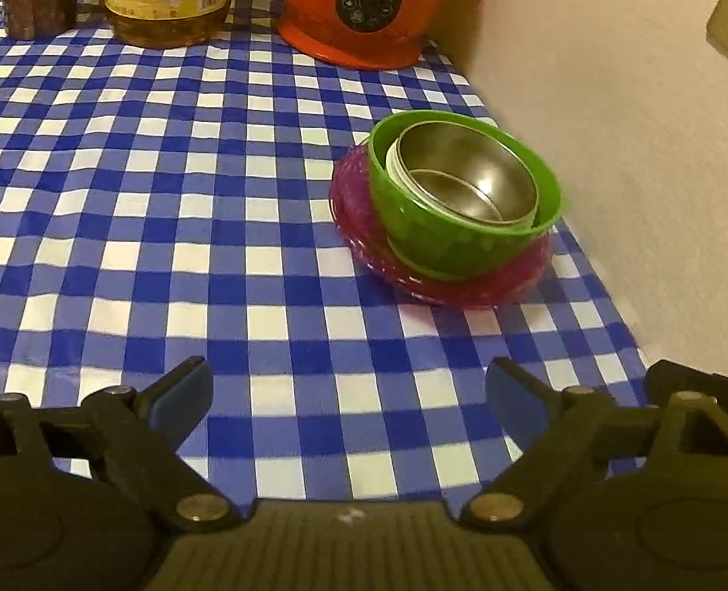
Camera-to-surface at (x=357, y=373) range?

33.4 centimeters

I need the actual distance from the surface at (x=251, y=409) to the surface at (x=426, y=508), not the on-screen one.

25.1 centimeters

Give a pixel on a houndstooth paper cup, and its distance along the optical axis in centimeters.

There isn't a houndstooth paper cup in this view.

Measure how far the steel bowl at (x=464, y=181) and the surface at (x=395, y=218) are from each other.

10.0 centimeters

